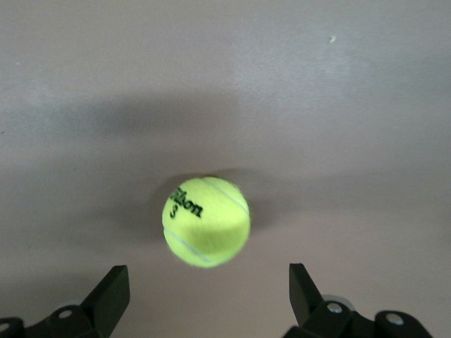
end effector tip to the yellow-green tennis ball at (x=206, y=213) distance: 4.1cm
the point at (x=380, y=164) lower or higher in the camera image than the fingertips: higher
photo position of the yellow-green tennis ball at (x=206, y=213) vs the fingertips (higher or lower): higher
